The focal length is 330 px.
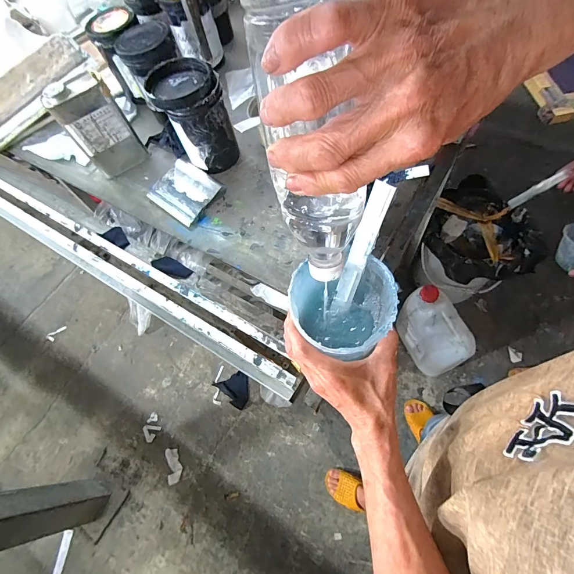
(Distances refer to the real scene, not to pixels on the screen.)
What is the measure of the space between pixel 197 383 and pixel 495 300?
1.18m

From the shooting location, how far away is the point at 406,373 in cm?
119.4

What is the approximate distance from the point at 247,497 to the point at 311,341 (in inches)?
39.42

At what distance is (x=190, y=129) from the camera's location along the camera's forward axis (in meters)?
0.57

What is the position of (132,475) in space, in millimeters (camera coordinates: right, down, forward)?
(-527, 642, 1118)

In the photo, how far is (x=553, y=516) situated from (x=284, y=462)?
1.05m

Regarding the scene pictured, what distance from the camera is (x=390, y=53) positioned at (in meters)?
0.14

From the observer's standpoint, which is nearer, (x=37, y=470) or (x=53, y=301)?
(x=37, y=470)

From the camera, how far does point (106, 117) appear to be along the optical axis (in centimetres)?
60.8

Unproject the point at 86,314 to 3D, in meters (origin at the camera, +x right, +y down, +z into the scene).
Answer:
(-0.832, 0.112, 1.365)

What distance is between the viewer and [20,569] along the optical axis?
1.05 metres

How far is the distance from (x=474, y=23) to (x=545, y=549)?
0.876 feet

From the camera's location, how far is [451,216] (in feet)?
3.47

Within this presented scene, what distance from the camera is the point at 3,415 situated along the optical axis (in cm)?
122.3

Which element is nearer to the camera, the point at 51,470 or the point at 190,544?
the point at 190,544

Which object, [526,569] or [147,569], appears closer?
[526,569]

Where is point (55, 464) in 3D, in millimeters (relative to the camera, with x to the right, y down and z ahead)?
(-812, 622, 1151)

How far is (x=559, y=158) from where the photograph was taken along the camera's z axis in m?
1.43

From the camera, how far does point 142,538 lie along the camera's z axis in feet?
3.42

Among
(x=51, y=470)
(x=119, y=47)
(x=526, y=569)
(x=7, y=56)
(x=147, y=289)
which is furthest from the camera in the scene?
(x=51, y=470)

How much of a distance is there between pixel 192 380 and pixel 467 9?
128.3 cm

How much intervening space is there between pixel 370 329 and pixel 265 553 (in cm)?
103.2

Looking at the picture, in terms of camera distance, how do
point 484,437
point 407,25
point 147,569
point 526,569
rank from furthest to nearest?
1. point 147,569
2. point 484,437
3. point 526,569
4. point 407,25
